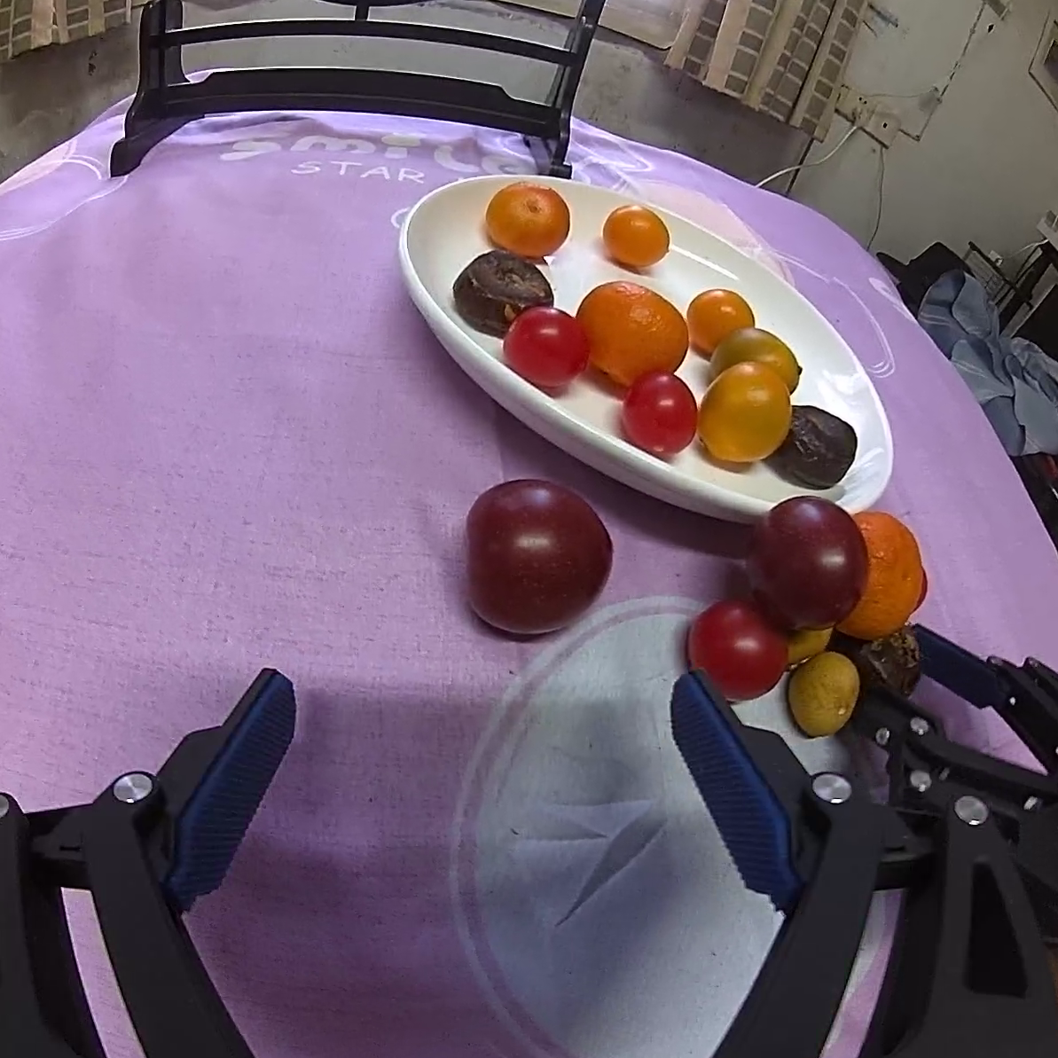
Hit the purple cloth @ (136, 448) sideways toward the farthest side edge of the frame. Which way is that, right or left? right
Within the frame, could more equal-width items be lined up side by side to the right of the purple cloth @ (136, 448) than to its left? yes
